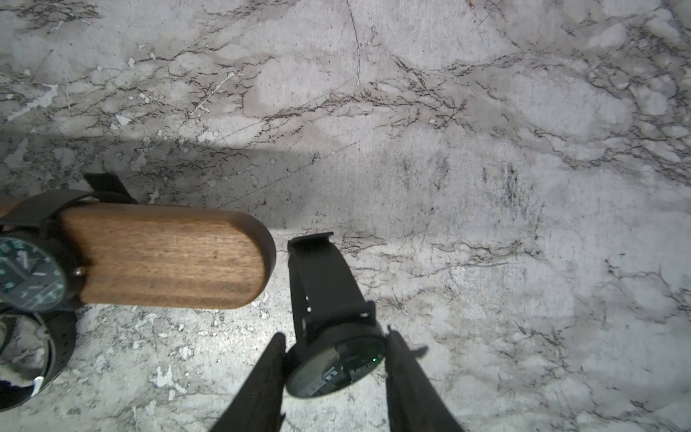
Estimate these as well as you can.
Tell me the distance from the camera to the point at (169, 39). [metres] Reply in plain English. The z-distance from the camera to the point at (169, 39) is 0.213 metres.
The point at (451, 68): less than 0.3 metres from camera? yes
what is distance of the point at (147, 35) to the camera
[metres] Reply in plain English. The z-distance from the camera to the point at (147, 35) is 0.212 metres.
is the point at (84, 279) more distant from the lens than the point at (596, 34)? no
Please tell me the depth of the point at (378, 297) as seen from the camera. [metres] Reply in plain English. The range from the camera to the point at (378, 297) is 0.212 metres.
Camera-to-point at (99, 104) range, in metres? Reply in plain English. From the viewpoint of this photo, the point at (99, 104) is 0.209 metres away.
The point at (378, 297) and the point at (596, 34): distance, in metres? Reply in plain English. The Euclidean distance from the point at (378, 297) to the point at (596, 34) measures 0.310 metres.
